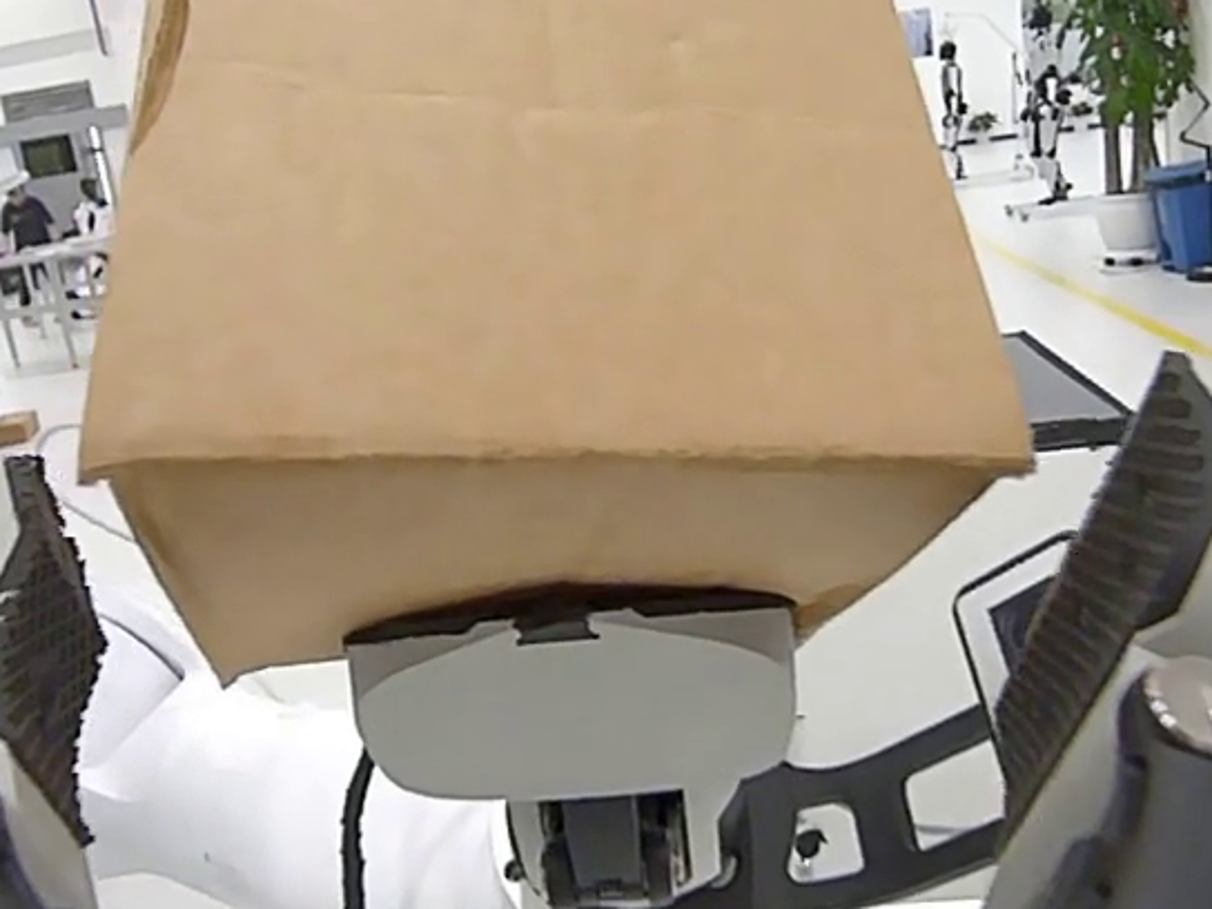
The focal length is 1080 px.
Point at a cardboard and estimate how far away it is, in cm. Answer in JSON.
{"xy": [544, 237], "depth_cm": 9.4}
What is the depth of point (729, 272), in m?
0.096
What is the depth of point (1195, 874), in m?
0.066
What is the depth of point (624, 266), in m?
0.094
